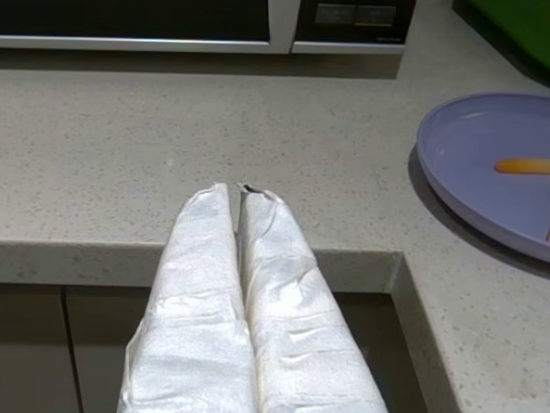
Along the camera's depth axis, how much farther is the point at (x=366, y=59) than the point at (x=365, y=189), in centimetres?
roughly 16.6 cm
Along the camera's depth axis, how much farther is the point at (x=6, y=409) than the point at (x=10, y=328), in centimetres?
roughly 7.0 cm
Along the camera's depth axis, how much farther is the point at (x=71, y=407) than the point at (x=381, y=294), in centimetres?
roughly 7.8 cm
